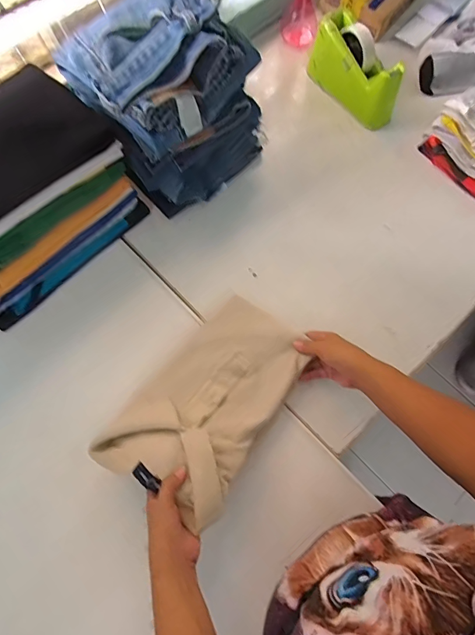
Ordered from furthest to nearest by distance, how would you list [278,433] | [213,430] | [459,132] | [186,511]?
[459,132] > [278,433] > [213,430] > [186,511]

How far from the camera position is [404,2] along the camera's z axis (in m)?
0.934

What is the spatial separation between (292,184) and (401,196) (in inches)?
8.00

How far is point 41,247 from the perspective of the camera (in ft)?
1.976

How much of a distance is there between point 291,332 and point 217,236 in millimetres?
241

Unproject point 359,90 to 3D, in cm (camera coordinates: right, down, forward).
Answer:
(23.7, -44.1, 75.7)

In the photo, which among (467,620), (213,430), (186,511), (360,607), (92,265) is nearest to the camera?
(467,620)

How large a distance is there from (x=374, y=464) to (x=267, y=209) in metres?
0.905

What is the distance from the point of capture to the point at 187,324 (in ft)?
2.072

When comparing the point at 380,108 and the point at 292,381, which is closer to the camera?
the point at 292,381

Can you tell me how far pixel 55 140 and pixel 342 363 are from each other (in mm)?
516

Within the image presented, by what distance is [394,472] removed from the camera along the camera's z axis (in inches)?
46.69

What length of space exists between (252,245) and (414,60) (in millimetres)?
596

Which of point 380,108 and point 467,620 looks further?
point 380,108

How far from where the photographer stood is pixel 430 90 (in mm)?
839

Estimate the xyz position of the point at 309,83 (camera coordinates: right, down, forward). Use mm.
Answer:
(158, -515, 859)

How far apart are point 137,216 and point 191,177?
0.126m

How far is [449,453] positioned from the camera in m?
0.404

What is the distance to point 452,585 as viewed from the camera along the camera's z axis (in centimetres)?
24.9

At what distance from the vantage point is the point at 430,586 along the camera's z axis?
0.259m

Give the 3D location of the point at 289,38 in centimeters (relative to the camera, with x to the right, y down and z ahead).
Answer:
(11.4, -61.4, 85.8)

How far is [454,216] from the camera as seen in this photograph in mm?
711

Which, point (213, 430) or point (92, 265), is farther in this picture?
point (92, 265)
